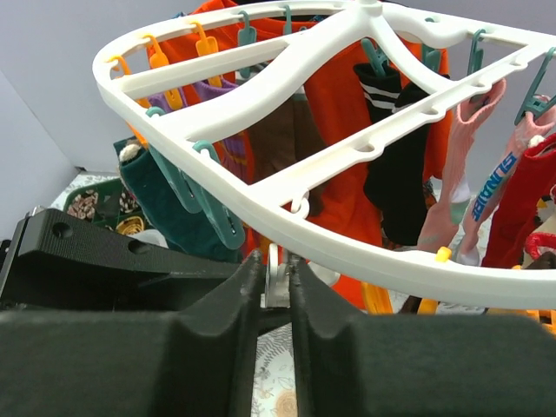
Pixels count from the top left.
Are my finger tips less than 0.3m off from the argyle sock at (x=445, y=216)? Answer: No
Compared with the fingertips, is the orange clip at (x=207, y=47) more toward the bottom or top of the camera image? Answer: Top
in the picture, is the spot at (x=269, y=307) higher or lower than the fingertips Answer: Lower
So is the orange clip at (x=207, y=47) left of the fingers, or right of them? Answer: left
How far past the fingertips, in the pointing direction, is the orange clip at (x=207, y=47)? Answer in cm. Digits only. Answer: 30.0
